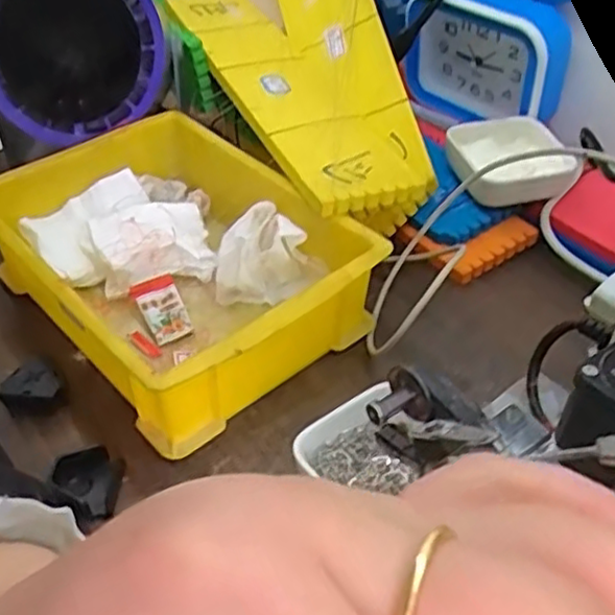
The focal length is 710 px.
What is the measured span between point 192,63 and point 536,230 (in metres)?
0.314

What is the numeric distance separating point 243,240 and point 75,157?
0.498 feet

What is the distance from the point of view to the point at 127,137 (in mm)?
559

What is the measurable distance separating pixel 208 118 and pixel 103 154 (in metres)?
0.125

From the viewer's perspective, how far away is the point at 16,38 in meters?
0.600

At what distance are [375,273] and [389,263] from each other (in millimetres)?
15

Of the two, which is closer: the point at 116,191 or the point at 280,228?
the point at 280,228

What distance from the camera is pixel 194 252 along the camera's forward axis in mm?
510

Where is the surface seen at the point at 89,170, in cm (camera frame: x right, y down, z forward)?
(-16.6, -10.4, 54.0)

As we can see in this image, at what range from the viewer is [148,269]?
492 mm

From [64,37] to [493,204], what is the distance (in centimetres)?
40.5

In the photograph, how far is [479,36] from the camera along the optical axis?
60.1 centimetres

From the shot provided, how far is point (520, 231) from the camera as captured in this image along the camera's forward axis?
0.548m

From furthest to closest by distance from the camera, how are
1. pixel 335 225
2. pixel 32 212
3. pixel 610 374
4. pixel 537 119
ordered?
pixel 537 119 > pixel 32 212 > pixel 335 225 > pixel 610 374

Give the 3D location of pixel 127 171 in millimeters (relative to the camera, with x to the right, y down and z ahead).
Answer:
(-140, -106, 553)

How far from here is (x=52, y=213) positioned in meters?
0.537

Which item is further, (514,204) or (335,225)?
(514,204)

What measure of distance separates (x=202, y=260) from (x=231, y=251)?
3.5 cm

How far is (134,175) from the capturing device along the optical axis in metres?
0.558

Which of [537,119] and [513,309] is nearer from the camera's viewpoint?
[513,309]

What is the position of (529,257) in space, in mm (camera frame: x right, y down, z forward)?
(169, -38, 547)

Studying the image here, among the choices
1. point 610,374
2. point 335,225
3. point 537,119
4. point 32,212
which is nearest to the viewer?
point 610,374

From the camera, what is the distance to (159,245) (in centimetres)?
50.6
